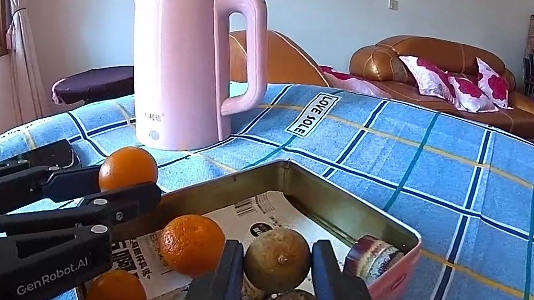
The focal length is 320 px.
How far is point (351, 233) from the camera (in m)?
0.25
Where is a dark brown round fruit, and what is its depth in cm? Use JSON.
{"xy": [277, 260], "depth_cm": 11.1}
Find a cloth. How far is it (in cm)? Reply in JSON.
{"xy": [492, 208], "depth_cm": 27.2}
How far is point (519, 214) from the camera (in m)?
0.26
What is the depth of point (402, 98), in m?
1.86
